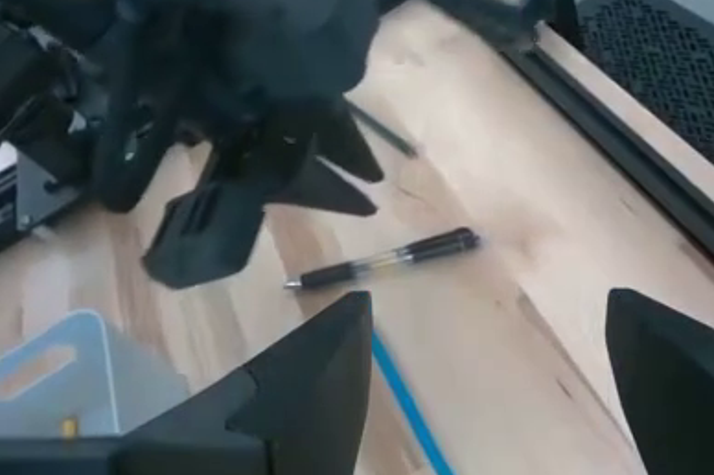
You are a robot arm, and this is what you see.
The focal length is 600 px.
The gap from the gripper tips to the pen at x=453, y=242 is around 27.9 centimeters.
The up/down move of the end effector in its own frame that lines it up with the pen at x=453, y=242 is 10.2 centimeters down.
